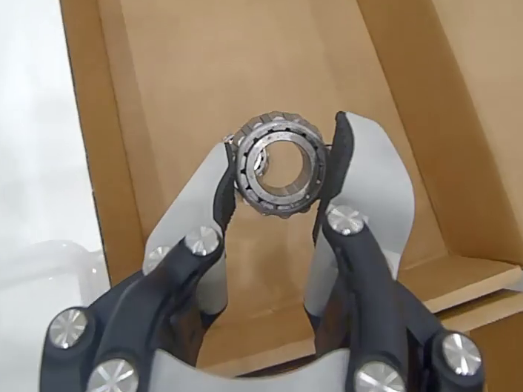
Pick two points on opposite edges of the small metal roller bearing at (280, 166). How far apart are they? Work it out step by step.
Actual size ≈ 3.8 cm
Edge pixels: (274, 111), (287, 217)
Size in pixels = √((287 - 274)² + (217 - 111)²) = 107 px
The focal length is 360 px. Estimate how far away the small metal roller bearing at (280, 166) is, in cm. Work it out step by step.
Depth = focal length × actual size / size in pixels = 360 × 3.8 / 107 = 12.8 cm
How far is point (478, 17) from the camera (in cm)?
20.0
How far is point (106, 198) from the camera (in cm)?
19.1
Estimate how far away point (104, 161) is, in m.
0.203
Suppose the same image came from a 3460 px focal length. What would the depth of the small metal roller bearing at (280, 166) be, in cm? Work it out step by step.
Depth = focal length × actual size / size in pixels = 3460 × 3.8 / 107 = 122.9 cm
